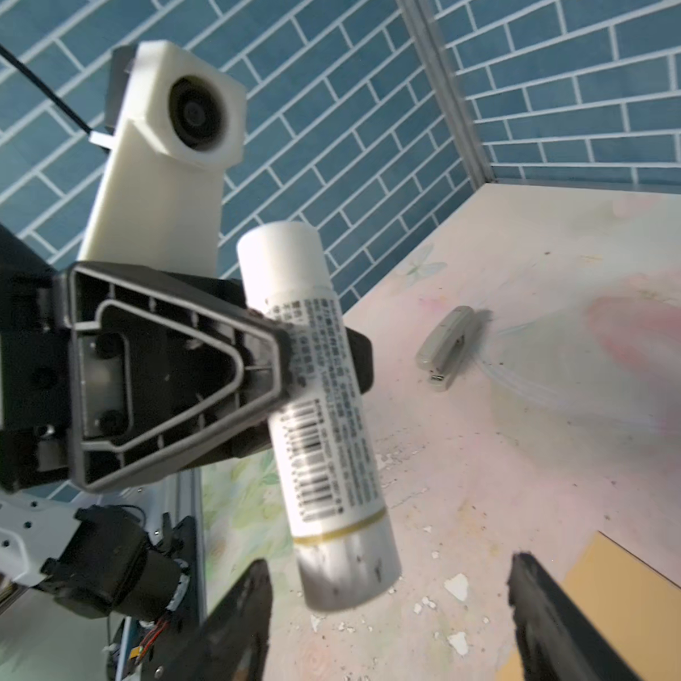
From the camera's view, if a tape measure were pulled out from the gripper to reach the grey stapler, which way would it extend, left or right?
Right.
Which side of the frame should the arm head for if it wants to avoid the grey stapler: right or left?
Left.
